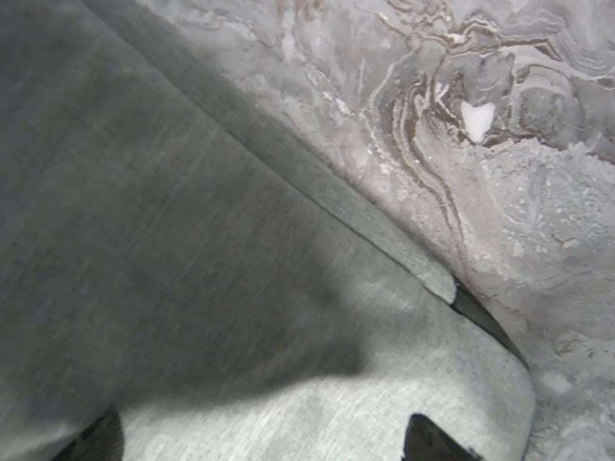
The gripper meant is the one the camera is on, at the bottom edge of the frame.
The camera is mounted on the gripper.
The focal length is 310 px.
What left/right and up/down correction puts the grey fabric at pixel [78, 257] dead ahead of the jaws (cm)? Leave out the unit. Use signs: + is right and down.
(-5.5, -4.9)

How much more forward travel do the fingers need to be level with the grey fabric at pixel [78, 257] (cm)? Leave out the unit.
2.1

